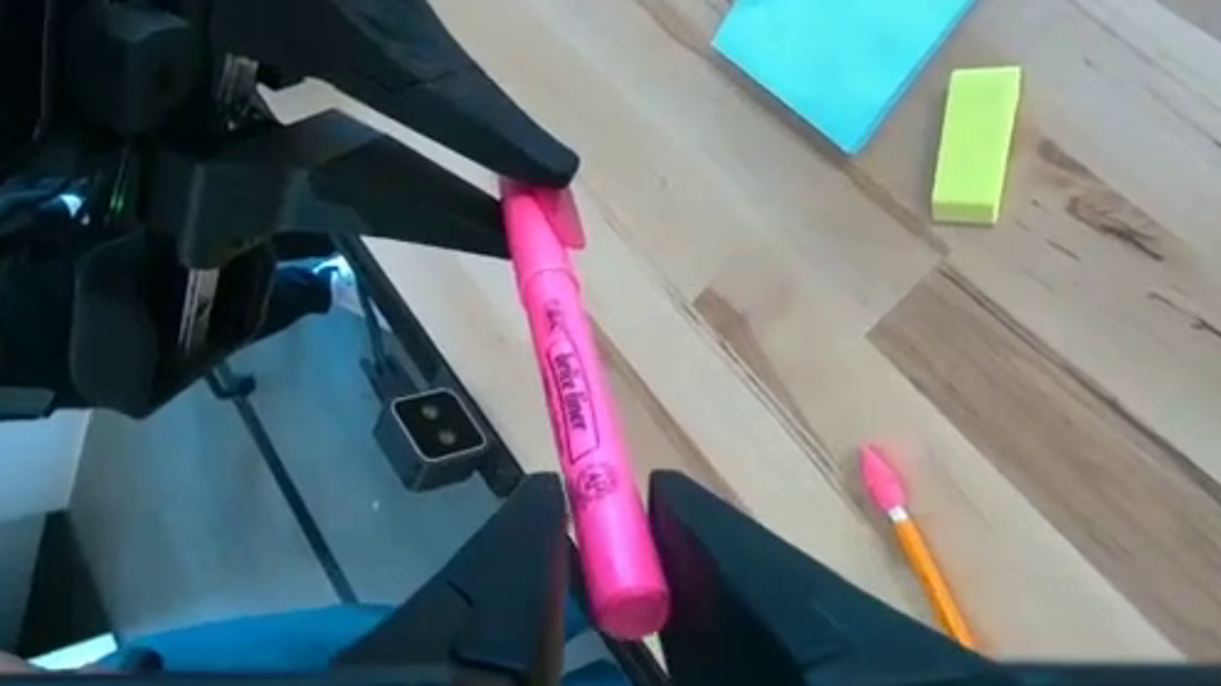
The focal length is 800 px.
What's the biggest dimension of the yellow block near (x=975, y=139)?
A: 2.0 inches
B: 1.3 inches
A

